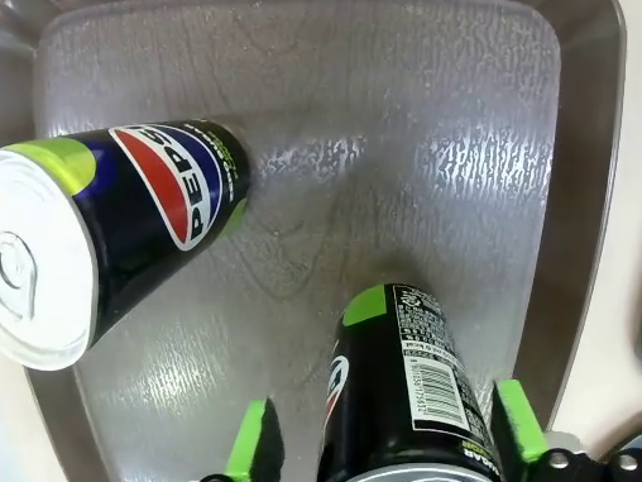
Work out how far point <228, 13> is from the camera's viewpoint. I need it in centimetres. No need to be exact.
Roughly 18 centimetres.
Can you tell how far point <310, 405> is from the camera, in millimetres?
Roughly 229 millimetres.
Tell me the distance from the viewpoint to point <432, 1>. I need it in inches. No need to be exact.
Roughly 7 inches.
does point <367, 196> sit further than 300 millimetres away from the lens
No.
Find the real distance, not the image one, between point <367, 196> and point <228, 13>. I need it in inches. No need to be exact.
Roughly 4 inches.
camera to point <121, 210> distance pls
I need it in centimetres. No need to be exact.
Roughly 10 centimetres.
